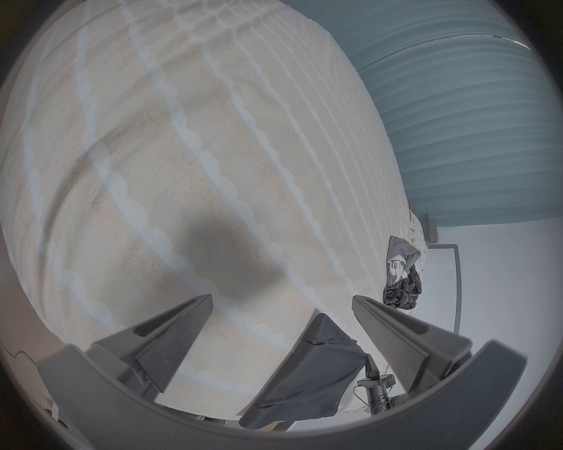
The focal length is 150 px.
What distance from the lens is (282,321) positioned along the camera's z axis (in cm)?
17.1

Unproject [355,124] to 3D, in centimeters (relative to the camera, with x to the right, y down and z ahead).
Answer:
(22.9, -30.9, 38.4)

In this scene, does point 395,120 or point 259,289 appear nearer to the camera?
point 259,289

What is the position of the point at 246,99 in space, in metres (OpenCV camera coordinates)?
(-0.043, -0.157, 0.155)

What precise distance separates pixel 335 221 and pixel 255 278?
169mm

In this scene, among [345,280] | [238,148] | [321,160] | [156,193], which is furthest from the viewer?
[345,280]

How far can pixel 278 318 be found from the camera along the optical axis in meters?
0.168

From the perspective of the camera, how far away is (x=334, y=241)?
0.818ft

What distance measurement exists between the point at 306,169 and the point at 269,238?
4.68 inches

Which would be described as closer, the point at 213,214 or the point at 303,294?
the point at 213,214

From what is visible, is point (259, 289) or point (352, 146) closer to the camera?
point (259, 289)

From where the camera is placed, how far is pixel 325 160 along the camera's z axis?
0.248 metres

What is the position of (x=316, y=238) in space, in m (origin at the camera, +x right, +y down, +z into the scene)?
(0.052, 0.019, 0.219)

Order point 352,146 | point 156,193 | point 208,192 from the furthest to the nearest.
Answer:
point 352,146, point 208,192, point 156,193

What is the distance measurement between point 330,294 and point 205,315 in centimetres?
21.6

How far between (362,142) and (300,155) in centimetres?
33.9

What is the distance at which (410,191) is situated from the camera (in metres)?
1.220

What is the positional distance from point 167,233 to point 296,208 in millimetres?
147

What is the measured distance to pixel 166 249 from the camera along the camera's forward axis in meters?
0.104

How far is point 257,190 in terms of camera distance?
6.35 inches

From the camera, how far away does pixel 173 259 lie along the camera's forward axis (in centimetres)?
10.6

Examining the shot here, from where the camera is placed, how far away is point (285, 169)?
0.189 metres

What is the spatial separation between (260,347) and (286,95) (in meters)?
0.359
